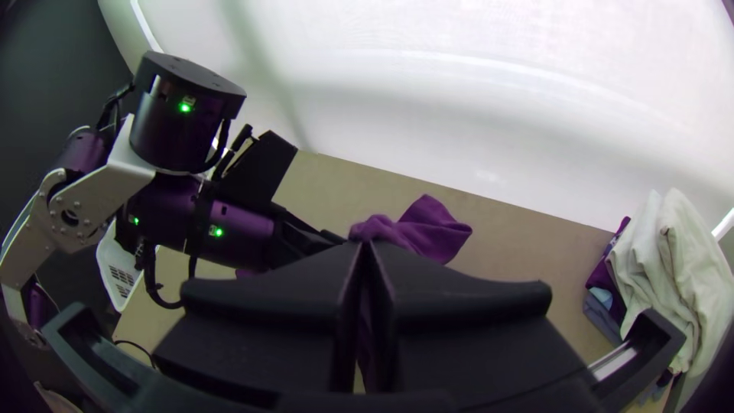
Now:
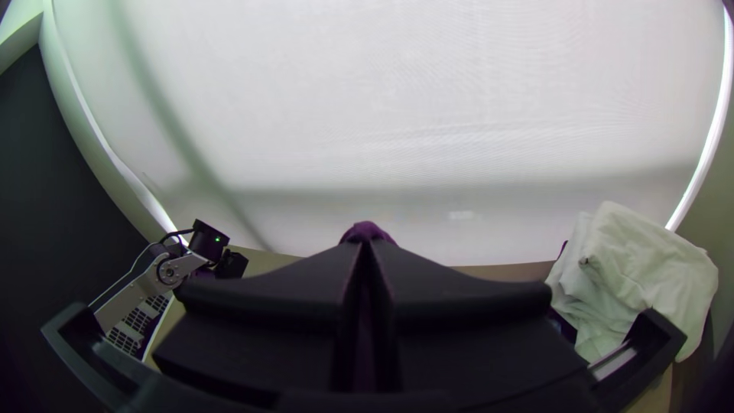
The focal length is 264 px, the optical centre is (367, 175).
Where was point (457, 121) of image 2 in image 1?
[568, 54]
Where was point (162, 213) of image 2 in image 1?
hidden
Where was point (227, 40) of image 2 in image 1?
out of view
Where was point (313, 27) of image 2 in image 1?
out of view
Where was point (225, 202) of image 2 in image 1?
[277, 96]
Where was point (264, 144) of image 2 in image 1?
[346, 30]
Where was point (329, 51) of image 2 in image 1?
out of view
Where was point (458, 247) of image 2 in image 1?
[521, 192]
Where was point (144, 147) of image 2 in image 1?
[194, 32]
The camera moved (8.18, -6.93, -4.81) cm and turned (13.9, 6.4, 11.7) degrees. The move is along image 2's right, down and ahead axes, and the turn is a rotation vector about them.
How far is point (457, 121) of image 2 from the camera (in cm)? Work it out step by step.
Same point in image 1: (568, 54)
Lens distortion: too large to triangulate
Depth ≈ 37.9 cm
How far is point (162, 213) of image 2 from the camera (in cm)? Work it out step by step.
Same point in image 1: hidden, so can't triangulate
Depth ≈ 88.3 cm
